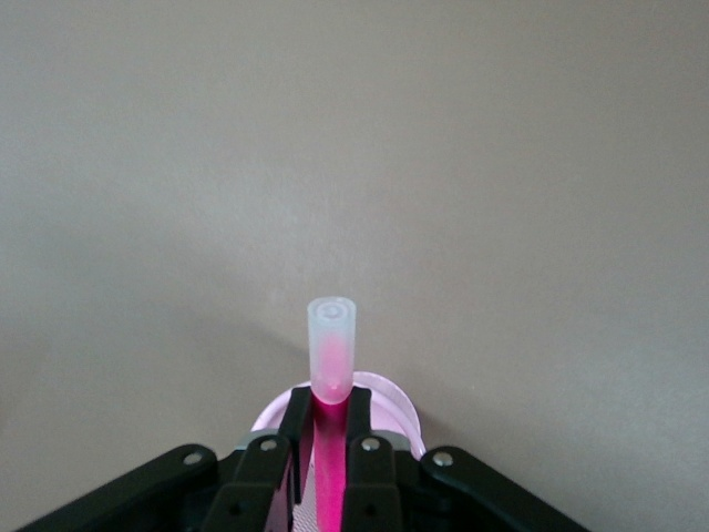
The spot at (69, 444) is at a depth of 316 mm.
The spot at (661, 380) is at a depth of 269 mm.
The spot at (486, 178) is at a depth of 304 mm.
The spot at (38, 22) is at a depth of 379 mm.
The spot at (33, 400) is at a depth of 325 mm.
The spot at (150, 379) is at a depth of 315 mm.
